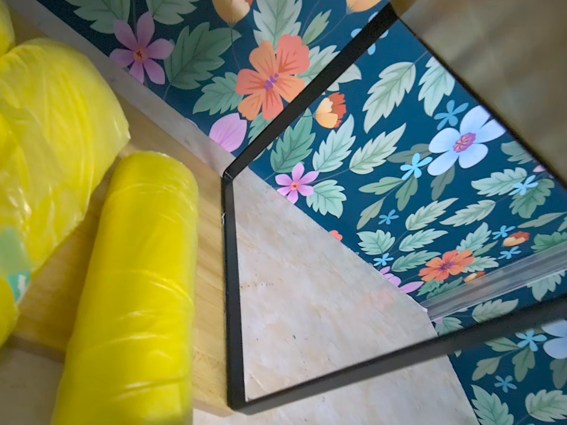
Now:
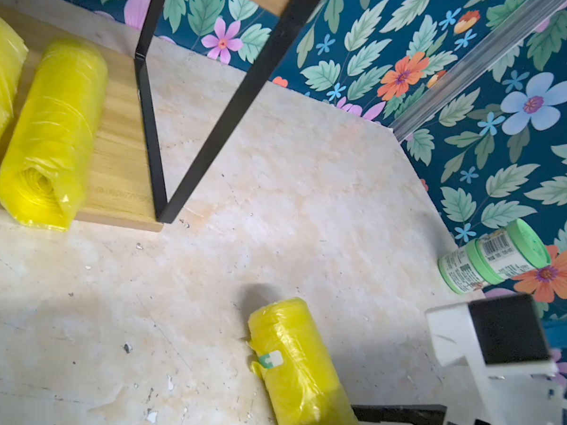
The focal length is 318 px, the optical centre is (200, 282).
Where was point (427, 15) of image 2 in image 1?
[485, 223]
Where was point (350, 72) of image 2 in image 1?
[402, 247]
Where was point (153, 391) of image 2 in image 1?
out of view
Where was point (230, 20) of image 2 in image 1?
[309, 168]
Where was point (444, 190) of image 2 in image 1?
[476, 389]
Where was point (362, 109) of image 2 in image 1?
[401, 281]
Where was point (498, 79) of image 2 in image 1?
[538, 298]
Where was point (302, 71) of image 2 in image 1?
[359, 232]
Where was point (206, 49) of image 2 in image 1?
[277, 185]
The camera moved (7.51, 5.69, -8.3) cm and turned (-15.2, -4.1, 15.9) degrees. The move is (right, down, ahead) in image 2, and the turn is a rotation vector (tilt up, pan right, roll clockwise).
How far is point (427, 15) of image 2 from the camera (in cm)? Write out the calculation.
In image 1: (485, 223)
Lens distortion: small, but non-square pixels can throw off triangulation
Depth by eye ≈ 51.6 cm
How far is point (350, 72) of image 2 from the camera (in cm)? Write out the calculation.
In image 1: (402, 247)
Lens distortion: small, but non-square pixels can throw off triangulation
Depth by eye ≈ 57.5 cm
